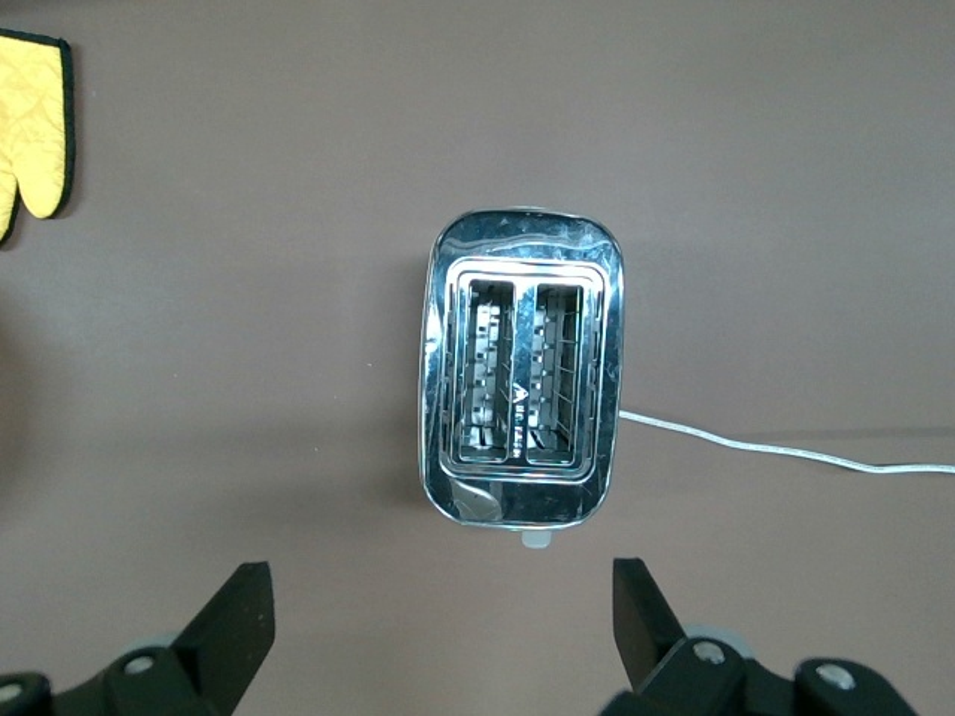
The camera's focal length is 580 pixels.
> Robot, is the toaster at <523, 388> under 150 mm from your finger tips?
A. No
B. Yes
A. No
